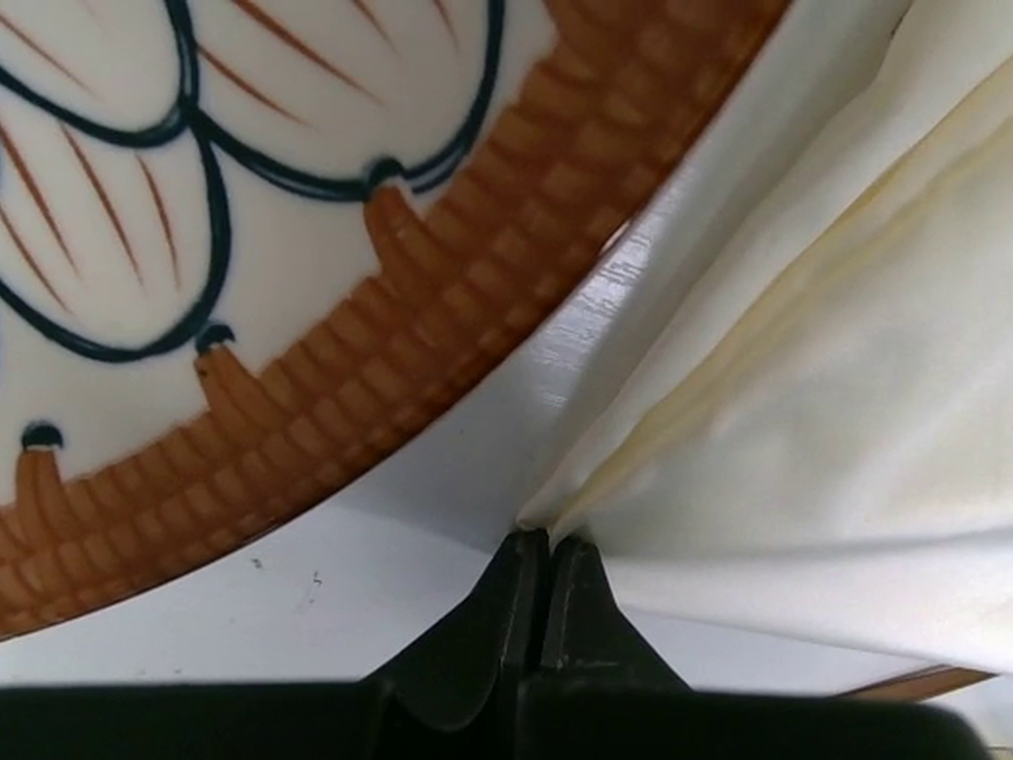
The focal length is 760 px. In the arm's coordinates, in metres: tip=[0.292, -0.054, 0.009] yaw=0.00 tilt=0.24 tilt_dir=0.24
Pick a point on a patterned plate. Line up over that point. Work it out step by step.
Patterned plate: pixel (261, 227)
Going straight down, the gripper lands at: (547, 556)
Error right in the picture: about -0.027 m
Error up in the picture: about 0.089 m
Picture right, in the arm's axes = (cos(yaw), sin(yaw)) = (cos(0.00), sin(0.00)) = (1.000, 0.000)
Picture up, in the arm's axes = (-sin(yaw), cos(yaw)) = (0.000, 1.000)
Move = error right * picture right + error up * picture up = -0.027 * (1.000, 0.000) + 0.089 * (0.000, 1.000) = (-0.027, 0.089) m
New position = tip + move = (0.292, -0.054) + (-0.027, 0.089) = (0.265, 0.035) m
Length of the move = sqrt((-0.027)^2 + 0.089^2) = 0.093 m
Lined up before moving (within 0.02 m)? 0.093 >= 0.02, so no
